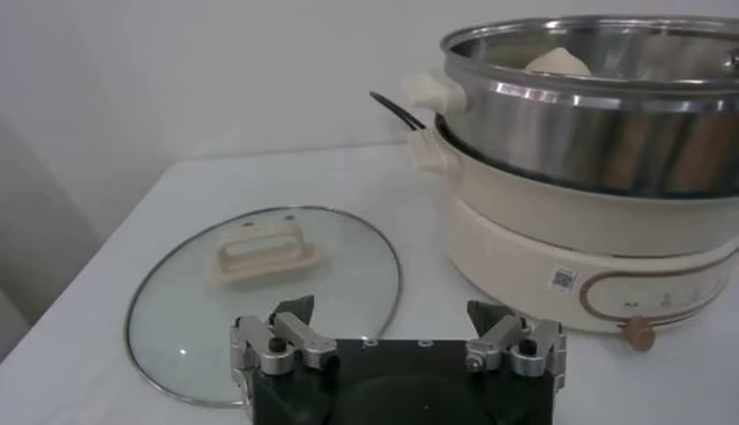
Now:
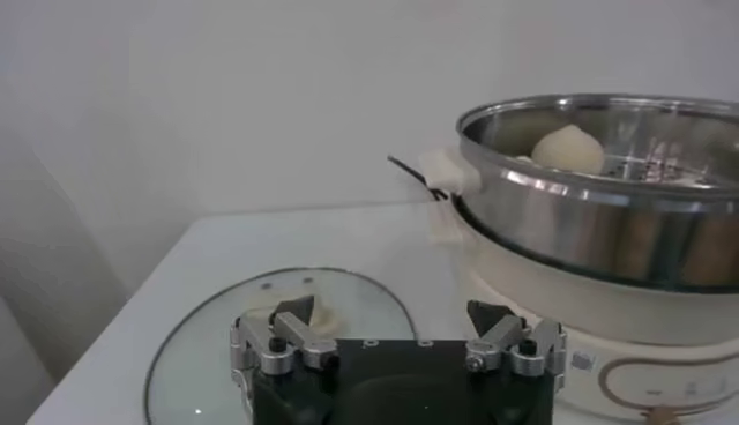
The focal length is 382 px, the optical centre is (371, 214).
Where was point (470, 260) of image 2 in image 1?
[455, 185]
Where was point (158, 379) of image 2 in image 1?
[139, 315]
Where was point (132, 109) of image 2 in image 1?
[90, 42]
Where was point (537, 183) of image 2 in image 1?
[526, 93]
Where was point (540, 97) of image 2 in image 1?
[528, 20]
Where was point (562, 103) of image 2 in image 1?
[551, 26]
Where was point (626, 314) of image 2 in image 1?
[610, 226]
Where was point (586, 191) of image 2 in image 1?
[576, 96]
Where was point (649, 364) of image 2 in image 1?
[629, 276]
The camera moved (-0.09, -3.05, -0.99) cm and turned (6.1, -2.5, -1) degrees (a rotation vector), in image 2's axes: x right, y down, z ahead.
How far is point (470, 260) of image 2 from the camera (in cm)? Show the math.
Match in image 1: (455, 185)
Lens distortion: small
With the camera's turn undone = (455, 185) rotated by (-6.1, 2.5, 1) degrees = (473, 227)
Disparity in y = 227 - 260 = -33 px
Pixels from centre = 227 - 214 = 13 px
Depth = (focal length * move down - pixels from centre * move ahead) / disparity = (382 * (-3.05) - 13 * (-0.99)) / (-33) = (-1165.1 - (-12.87)) / (-33) = -1152.23 / (-33) = 34.9 cm
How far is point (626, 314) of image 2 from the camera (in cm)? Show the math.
Match in image 1: (610, 226)
Lens distortion: small
With the camera's turn undone = (610, 226) rotated by (-6.1, 2.5, 1) degrees = (636, 272)
Disparity in y = 272 - 314 = -42 px
Pixels from centre = 272 - 214 = 58 px
Depth = (focal length * move down - pixels from centre * move ahead) / disparity = (382 * (-3.05) - 58 * (-0.99)) / (-42) = (-1165.1 - (-57.42)) / (-42) = -1107.68 / (-42) = 26.4 cm
